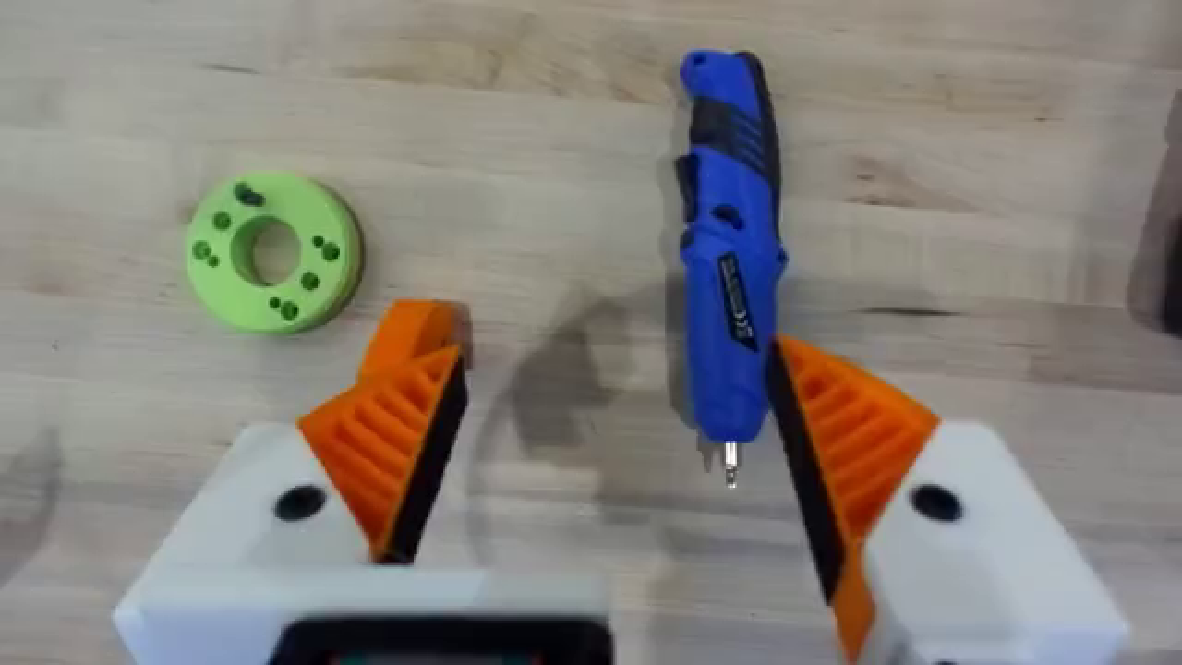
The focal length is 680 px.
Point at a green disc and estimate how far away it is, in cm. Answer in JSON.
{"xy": [261, 200], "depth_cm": 35.9}
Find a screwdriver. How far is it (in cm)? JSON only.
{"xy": [728, 169], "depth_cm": 34.4}
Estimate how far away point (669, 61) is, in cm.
38.3
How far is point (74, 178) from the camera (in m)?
0.382
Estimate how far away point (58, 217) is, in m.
0.381
